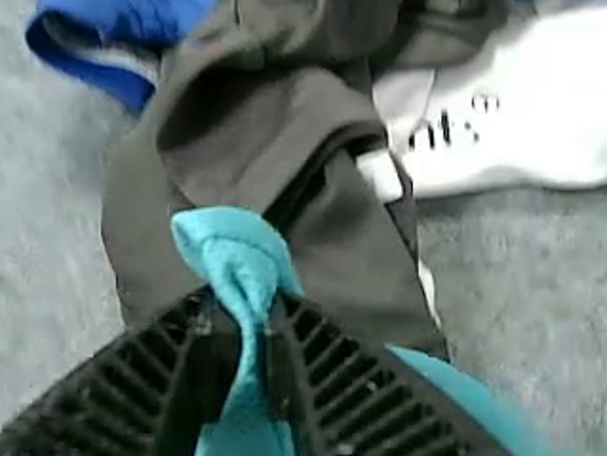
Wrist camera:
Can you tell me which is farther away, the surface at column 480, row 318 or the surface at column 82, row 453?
surface at column 480, row 318
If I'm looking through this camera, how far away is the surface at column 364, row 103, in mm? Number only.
296
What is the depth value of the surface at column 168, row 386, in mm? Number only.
111
